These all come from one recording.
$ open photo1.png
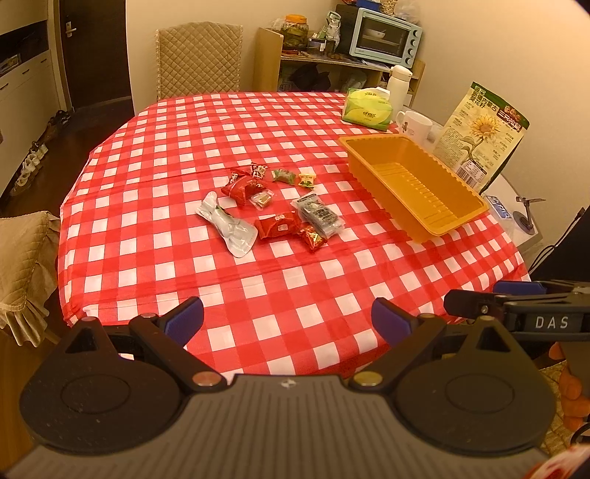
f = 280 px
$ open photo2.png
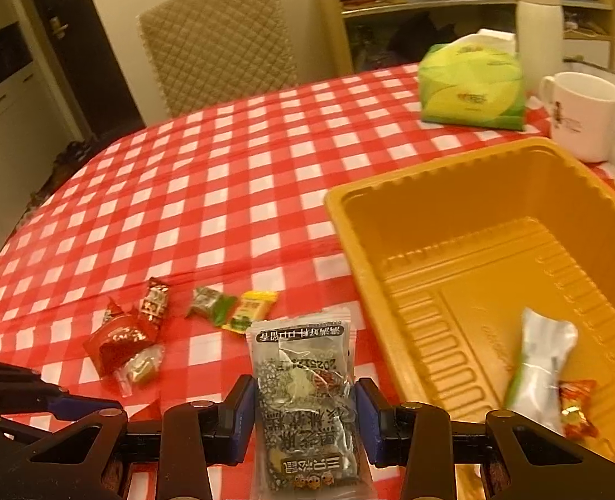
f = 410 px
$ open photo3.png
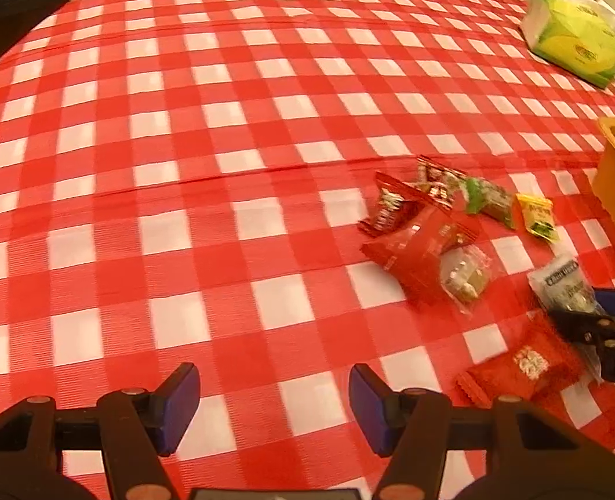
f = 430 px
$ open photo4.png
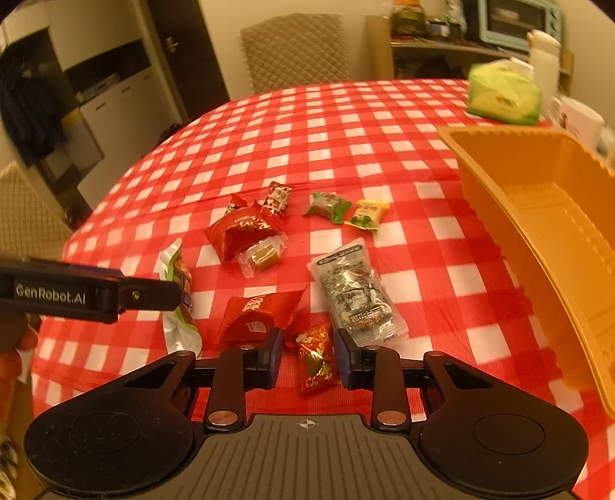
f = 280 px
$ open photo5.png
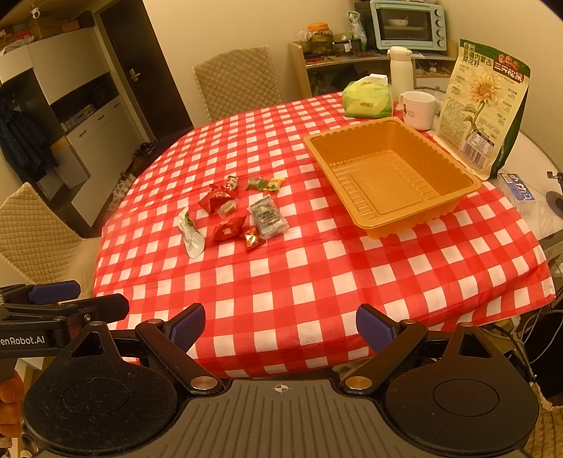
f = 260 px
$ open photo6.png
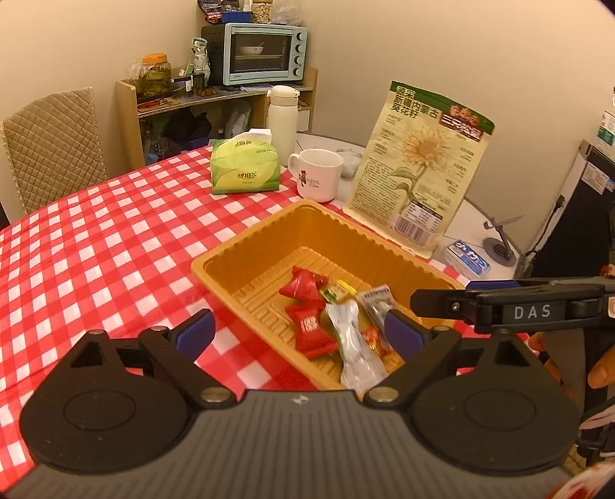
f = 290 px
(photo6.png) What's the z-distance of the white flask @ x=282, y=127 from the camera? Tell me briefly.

0.60m, roughly.

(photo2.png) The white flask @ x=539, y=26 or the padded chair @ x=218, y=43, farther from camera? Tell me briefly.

The padded chair, by depth.

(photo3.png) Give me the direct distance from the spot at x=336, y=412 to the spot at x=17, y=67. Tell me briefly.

Close to 0.40m.

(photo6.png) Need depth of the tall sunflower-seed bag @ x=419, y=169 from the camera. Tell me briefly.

The depth is 0.43m.

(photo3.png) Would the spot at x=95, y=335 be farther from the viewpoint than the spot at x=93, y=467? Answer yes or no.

yes

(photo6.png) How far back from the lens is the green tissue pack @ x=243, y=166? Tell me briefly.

I'd say 0.52m.

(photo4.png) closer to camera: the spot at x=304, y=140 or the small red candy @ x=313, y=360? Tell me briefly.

The small red candy @ x=313, y=360 sits closer.

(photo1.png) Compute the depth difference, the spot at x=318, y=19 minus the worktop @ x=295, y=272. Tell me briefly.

That's about 0.89m.

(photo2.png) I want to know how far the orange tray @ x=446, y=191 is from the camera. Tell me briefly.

Depth: 0.33m.

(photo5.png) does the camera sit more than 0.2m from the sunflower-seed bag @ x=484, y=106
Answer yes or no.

yes

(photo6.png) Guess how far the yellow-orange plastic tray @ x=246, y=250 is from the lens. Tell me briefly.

Looks like 0.36m.

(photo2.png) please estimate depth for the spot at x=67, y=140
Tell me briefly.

I'd estimate 2.84m.

